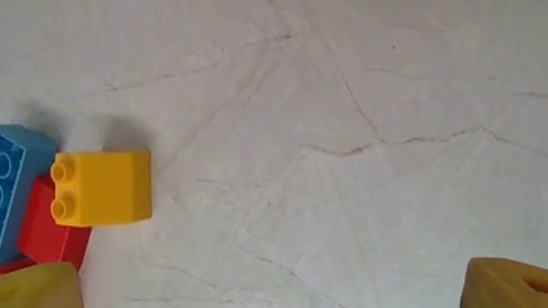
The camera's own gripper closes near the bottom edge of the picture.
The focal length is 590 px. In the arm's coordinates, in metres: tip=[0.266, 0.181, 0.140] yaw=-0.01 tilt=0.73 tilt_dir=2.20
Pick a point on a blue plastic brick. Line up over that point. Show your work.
Blue plastic brick: pixel (17, 156)
Where the gripper would land: (443, 204)
Offset right in the image ≈ -0.203 m
Offset up in the image ≈ 0.016 m
Image right, in the arm's axes = (cos(yaw), sin(yaw)) = (cos(-0.01), sin(-0.01)) = (1.000, -0.010)
Image up, in the arm's axes = (-sin(yaw), cos(yaw)) = (0.010, 1.000)
Move = offset right × image right + offset up × image up = -0.203 × (1.000, -0.010) + 0.016 × (0.010, 1.000) = (-0.203, 0.018) m
Target = tip + move = (0.266, 0.181) + (-0.203, 0.018) = (0.063, 0.199) m
Distance to move = √((-0.203)² + 0.018²) = 0.204 m
Lined up to begin with (within 0.02 m)? 0.204 ≥ 0.02, so no
